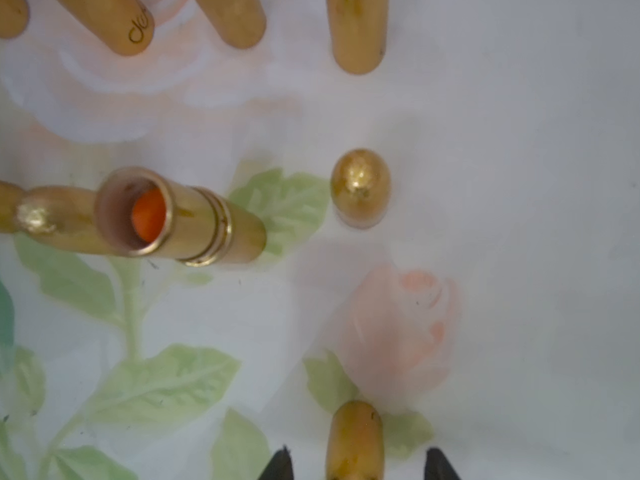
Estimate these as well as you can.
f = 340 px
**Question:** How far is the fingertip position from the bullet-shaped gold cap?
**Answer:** 0.004 meters.

